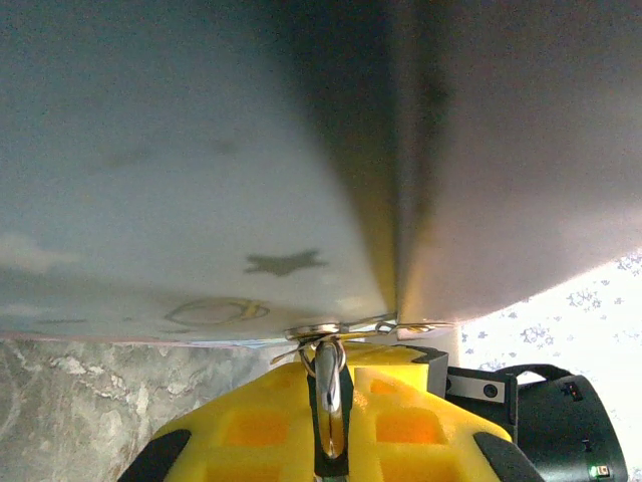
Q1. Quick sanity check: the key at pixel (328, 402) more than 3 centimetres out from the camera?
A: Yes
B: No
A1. A

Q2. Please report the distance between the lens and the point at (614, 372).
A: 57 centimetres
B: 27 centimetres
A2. A

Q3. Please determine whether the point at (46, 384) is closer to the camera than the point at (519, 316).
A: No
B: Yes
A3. B

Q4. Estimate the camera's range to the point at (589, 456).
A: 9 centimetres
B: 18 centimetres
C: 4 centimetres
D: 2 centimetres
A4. B

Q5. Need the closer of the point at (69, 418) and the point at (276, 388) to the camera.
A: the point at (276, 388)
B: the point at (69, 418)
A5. A

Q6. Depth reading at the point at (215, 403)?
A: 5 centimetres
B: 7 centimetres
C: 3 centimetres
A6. B

